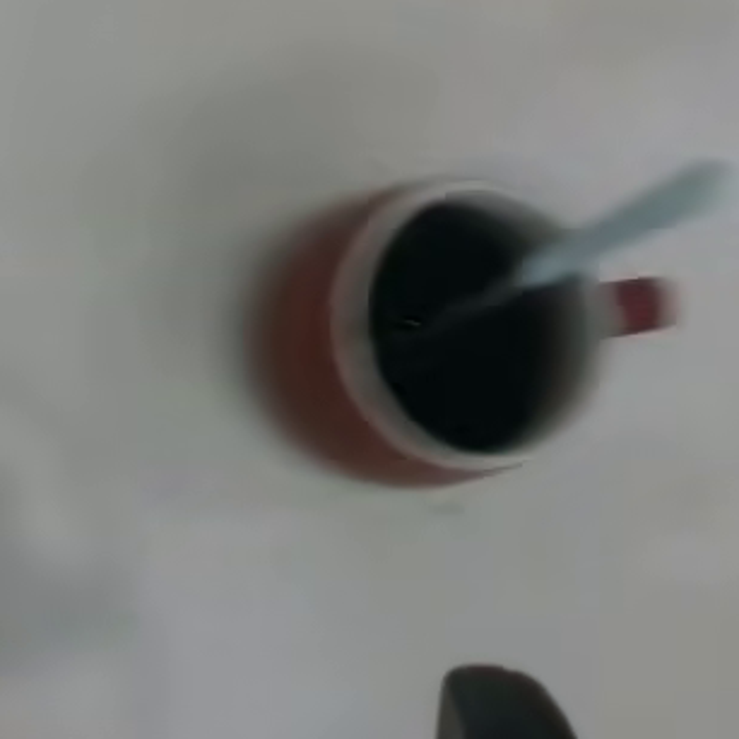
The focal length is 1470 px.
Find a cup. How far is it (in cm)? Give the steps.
Pixel: (395, 415)
Edges: (366, 477), (527, 202)
Size in the image = √((527 − 366)² + (477 − 202)²) = 319 px
Real size ≈ 10.0 cm
Distance = focal length × real size / size in the image = 1470 × 10.0 / 319 = 46.1 cm
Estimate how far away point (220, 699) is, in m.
0.497
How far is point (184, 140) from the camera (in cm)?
49.2
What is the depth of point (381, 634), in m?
0.507
